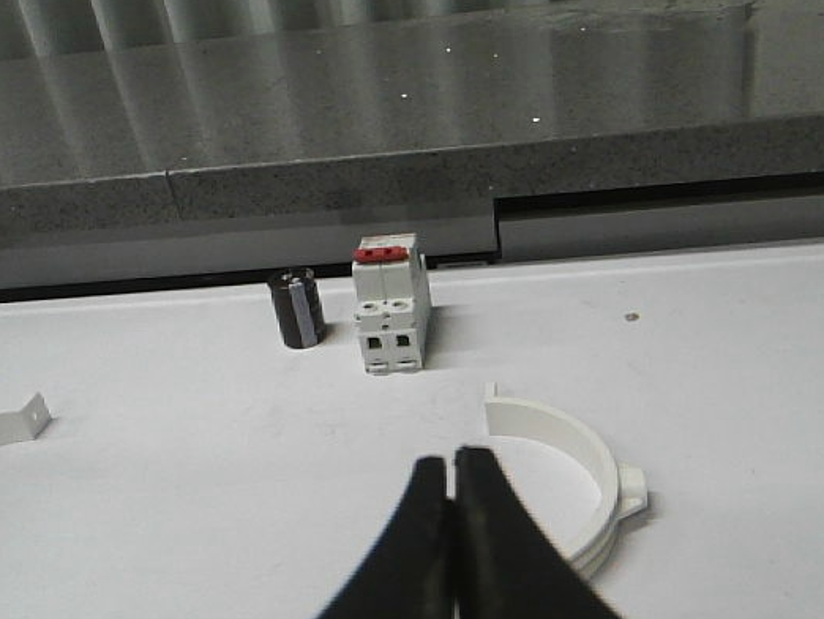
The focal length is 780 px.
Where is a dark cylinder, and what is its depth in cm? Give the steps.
Location: (295, 291)
Edges: (288, 271), (309, 347)
Size in pixels = sqrt((309 - 288)^2 + (347 - 271)^2) = 79 px
Real size ≈ 5.1 cm
Distance from the camera = focal length * real size / size in pixels = 780 * 5.1 / 79 = 50.4 cm
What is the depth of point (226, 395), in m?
0.47
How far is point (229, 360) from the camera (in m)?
0.50
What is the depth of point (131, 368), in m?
0.51
